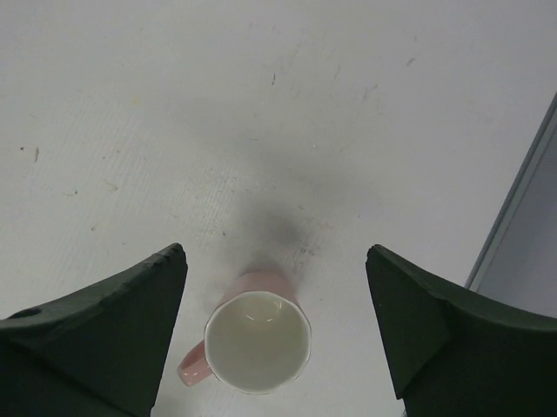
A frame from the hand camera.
(1) Estimate depth: the metal frame post near (507, 219).
Solution: About 37.5 cm
(2) How far is the point at (137, 301) from me, looking through this camera?
Solution: About 9.8 cm
(3) What's the distance to the point at (231, 298) from the camera position?
Solution: About 26.2 cm
